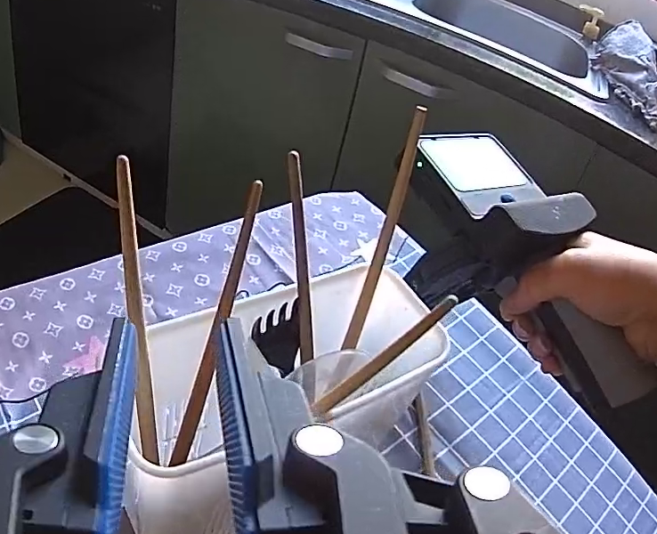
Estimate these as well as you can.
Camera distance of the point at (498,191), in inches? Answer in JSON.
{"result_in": 13.4}
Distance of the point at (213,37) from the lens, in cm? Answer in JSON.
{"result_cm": 95.6}
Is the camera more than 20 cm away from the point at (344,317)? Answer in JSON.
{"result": true}
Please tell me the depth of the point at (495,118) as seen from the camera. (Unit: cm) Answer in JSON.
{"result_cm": 79.9}
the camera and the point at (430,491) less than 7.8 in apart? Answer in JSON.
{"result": true}
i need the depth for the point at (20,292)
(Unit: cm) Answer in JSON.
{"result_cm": 38.3}
